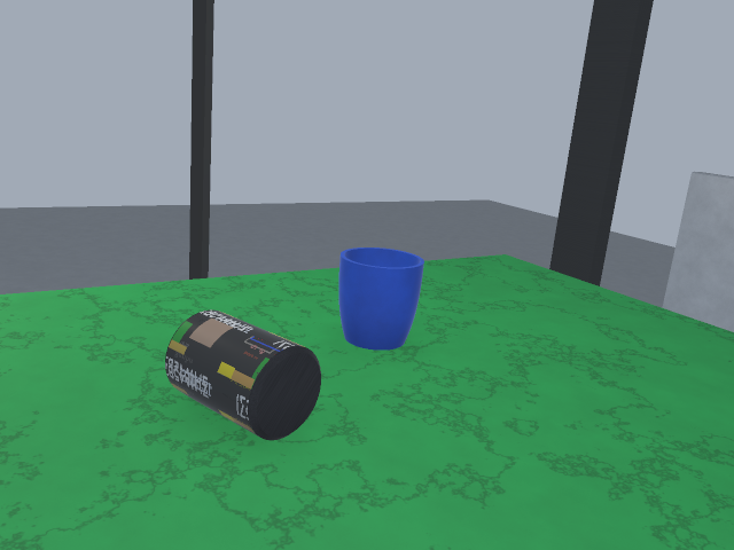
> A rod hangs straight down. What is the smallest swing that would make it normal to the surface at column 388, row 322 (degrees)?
Approximately 81 deg.
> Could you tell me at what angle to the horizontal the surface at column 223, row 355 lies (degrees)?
Approximately 49 deg.
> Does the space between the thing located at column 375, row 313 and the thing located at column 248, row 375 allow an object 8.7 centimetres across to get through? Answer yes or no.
Yes.
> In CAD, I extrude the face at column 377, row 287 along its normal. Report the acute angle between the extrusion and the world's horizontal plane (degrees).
Approximately 1 deg.
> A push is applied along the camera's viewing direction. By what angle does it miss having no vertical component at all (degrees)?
Approximately 15 deg.
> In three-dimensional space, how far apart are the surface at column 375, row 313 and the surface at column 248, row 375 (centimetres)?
Approximately 22.3 centimetres.
